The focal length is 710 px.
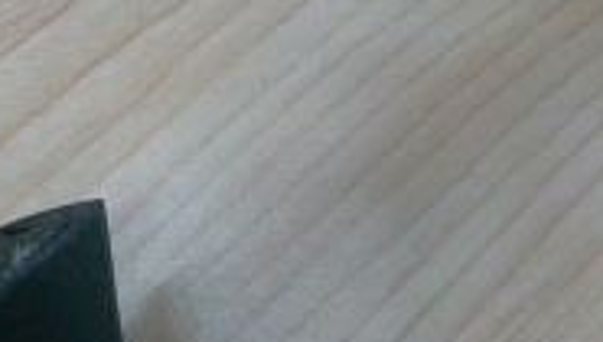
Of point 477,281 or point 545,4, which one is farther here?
point 545,4

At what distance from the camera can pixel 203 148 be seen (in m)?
0.113

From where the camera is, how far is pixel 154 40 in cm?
12.4

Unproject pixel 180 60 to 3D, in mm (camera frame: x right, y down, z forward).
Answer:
(-19, -18, 122)

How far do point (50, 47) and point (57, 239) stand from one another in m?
0.057

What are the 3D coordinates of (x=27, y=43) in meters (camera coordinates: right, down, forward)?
(-0.045, -0.021, 0.127)

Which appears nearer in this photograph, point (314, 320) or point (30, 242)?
point (30, 242)

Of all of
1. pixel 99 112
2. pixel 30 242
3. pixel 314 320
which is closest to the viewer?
pixel 30 242

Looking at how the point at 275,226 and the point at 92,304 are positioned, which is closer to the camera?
the point at 92,304

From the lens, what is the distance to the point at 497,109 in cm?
11.0

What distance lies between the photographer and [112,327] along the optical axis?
86 millimetres

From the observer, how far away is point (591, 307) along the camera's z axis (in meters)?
0.094

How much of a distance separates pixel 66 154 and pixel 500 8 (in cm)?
7.5

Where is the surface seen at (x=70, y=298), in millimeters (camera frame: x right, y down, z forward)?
(-24, 14, 79)

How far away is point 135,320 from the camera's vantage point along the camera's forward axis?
101 millimetres

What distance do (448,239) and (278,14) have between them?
50 mm

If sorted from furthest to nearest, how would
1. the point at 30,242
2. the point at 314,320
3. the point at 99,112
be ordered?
1. the point at 99,112
2. the point at 314,320
3. the point at 30,242

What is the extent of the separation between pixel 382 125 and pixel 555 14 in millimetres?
37

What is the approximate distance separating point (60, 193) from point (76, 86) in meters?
0.019

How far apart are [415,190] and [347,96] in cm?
2.0

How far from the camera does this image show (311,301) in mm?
99

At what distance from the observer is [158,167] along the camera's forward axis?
0.112 meters

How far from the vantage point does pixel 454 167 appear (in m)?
0.106
